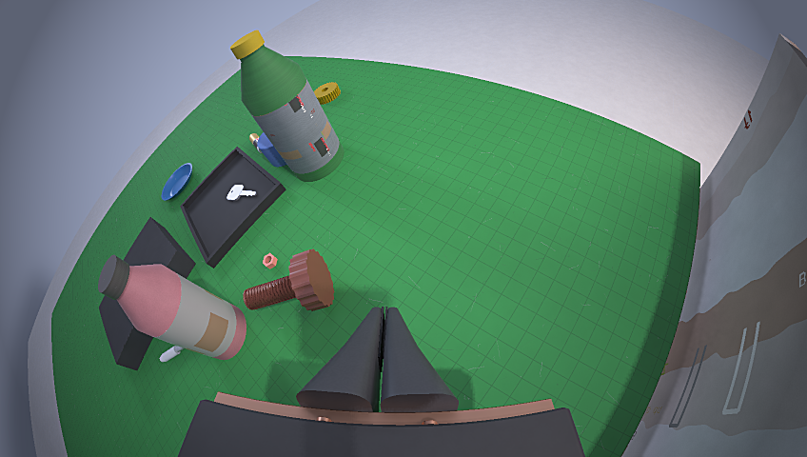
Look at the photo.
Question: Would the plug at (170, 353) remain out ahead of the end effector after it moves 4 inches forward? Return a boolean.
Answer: false

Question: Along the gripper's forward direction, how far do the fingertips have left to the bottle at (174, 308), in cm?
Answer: About 2.1 centimetres, forward only.

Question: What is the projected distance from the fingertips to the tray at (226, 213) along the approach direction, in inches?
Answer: Approximately 8.0 inches.

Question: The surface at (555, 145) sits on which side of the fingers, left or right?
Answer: That's right.

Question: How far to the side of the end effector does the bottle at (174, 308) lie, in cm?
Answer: That's 16.1 centimetres left.

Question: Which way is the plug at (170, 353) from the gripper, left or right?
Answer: Left, that's it.

